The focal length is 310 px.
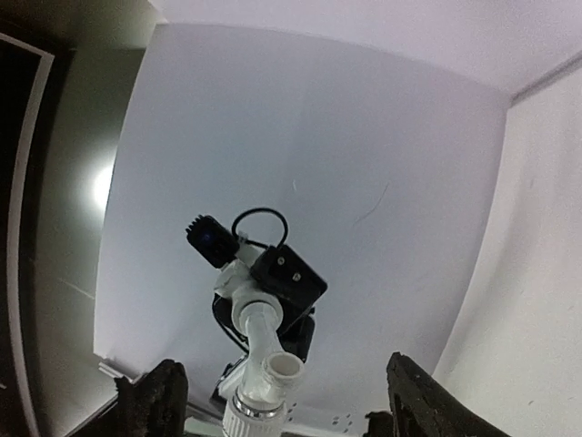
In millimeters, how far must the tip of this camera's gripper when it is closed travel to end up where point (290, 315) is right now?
189

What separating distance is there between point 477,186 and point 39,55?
6.563ft

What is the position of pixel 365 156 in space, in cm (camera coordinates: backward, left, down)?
(-67.3, -17.9, -14.0)

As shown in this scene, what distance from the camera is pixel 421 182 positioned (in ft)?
2.139

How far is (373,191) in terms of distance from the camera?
674mm

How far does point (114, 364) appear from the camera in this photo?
2.741 ft

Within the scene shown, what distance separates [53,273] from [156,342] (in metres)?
1.025

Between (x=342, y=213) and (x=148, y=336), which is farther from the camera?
(x=148, y=336)

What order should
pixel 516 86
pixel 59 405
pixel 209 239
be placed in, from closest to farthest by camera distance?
pixel 209 239 → pixel 516 86 → pixel 59 405

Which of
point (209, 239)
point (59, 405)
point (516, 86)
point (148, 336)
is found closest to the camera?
point (209, 239)

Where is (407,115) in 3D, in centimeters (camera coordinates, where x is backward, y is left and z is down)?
(-64.8, -28.0, -23.5)

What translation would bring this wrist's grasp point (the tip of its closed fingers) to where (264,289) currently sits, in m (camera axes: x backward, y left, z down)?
(-0.140, 0.018, 0.002)

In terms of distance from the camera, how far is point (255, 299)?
0.715ft

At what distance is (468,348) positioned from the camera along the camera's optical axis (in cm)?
53.5

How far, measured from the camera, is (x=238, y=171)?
2.375 feet

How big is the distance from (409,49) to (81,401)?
2.279 metres

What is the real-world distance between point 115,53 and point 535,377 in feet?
5.692

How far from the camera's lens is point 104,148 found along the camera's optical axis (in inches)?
47.84

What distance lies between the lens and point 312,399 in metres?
0.733

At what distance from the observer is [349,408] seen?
716 mm

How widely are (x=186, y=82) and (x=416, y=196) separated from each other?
626 mm

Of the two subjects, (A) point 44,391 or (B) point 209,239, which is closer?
(B) point 209,239

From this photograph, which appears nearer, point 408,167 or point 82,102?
point 408,167

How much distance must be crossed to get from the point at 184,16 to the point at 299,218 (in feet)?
2.060

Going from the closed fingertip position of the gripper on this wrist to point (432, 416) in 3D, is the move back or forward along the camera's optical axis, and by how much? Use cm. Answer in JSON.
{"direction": "back", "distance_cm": 3.2}

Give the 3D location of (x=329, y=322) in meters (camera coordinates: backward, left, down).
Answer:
(-0.710, -0.107, 0.245)

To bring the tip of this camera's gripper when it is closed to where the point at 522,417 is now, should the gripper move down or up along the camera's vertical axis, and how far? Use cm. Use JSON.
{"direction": "down", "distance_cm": 22.9}
